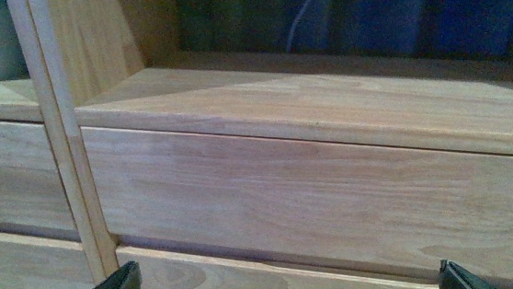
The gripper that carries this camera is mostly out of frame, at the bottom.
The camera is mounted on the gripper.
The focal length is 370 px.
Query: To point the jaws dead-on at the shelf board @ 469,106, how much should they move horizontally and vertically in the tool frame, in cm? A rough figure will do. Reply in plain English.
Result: The alignment correction needed for the shelf board @ 469,106 in gripper coordinates is 20 cm to the right and 3 cm down.
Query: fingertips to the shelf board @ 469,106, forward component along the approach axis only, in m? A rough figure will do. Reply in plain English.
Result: The approach depth from the fingertips to the shelf board @ 469,106 is about 0.27 m.
